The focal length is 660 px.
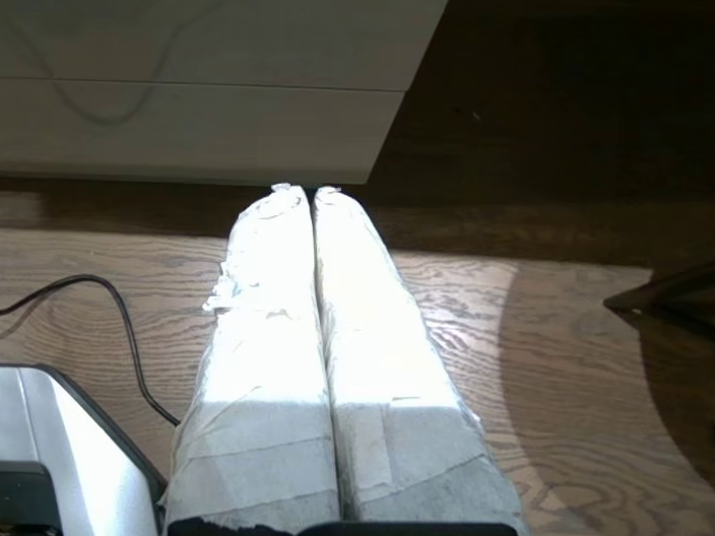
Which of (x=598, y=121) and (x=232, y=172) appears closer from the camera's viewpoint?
(x=232, y=172)

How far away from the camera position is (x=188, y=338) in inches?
34.29

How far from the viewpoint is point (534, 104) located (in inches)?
40.29

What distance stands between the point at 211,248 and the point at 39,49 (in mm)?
407

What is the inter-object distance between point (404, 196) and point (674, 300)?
392mm

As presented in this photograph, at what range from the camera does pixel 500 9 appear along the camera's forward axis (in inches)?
41.53

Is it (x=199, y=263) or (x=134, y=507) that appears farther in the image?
(x=199, y=263)

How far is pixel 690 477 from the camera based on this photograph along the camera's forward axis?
0.927 m

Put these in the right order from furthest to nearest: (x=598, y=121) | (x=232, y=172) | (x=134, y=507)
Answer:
(x=598, y=121) → (x=232, y=172) → (x=134, y=507)

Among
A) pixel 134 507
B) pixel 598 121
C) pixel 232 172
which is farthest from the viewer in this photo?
pixel 598 121

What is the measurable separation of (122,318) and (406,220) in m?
0.423

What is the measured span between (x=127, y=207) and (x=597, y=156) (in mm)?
691

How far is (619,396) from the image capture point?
937 millimetres

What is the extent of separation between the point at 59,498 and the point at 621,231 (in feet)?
2.667

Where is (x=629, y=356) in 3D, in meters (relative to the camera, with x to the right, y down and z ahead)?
(0.361, 0.120, 0.952)

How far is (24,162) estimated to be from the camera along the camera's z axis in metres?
0.774

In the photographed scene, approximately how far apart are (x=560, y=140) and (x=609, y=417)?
39.7 centimetres

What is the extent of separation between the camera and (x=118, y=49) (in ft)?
1.810

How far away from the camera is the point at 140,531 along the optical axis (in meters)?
0.593

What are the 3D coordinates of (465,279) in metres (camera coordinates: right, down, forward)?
(0.145, 0.016, 0.943)

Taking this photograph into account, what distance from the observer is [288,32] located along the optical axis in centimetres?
55.3

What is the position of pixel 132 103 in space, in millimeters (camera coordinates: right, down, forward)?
(-229, -168, 635)

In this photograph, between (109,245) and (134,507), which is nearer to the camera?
(134,507)
